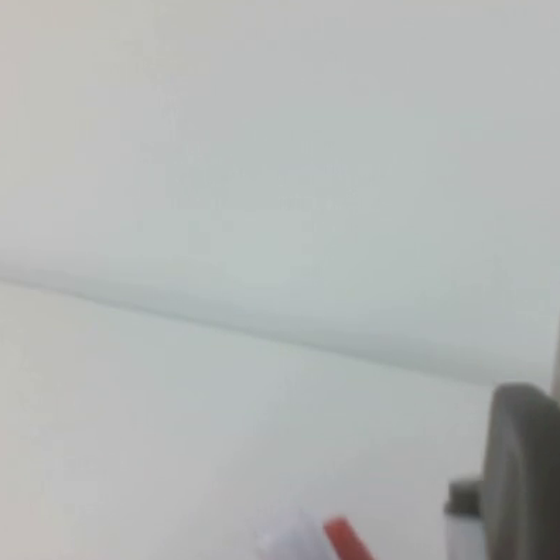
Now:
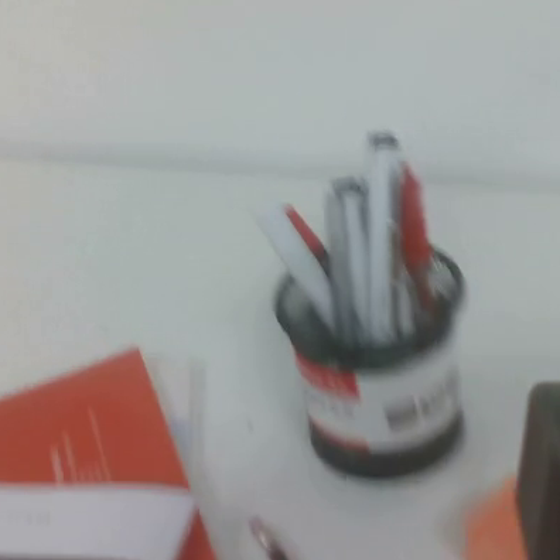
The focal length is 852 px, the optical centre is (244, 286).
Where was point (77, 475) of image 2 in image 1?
out of view
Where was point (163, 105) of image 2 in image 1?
[157, 242]
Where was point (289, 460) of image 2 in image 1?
out of view
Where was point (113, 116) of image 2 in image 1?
[88, 248]
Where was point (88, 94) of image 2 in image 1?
[56, 214]
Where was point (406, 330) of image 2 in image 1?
out of view
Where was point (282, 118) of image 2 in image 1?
[327, 281]
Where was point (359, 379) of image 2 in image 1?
out of view
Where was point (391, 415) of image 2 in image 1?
out of view
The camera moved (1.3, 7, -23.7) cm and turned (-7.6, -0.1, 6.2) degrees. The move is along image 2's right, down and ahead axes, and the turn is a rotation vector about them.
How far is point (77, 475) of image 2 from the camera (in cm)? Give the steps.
Match in image 1: out of view, so can't triangulate
Depth by eye ~ 49.3 cm
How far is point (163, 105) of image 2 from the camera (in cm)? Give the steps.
Match in image 1: (157, 242)
Lens distortion: small
Corrected for the turn = (157, 242) rotated by (7.6, 0.1, -6.2) degrees = (147, 137)
Parallax in y = 137 - 105 = 32 px
Pixels from centre = 137 - 286 = -149 px
Depth = (focal length * move down - pixels from centre * move ahead) / parallax = (852 * 7 - (-149) * (-23.7)) / 32 = (5964 - 3531.3) / 32 = 2432.7 / 32 = 76.0 cm
